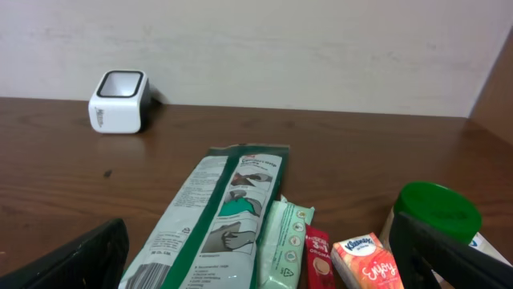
I need the distance between the fingertips and the pale green packet. Use inches. Answer in JSON.

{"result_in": 7.2}

From the tips of the fingers, how far forward along the approach axis is the red sachet? Use inches. Answer in JSON.

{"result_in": 5.3}

Work out how much the end effector should move sideways and vertically to point at the red sachet. Use inches. Answer in JSON. Positive means left and up.

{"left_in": -2.6, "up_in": -5.7}

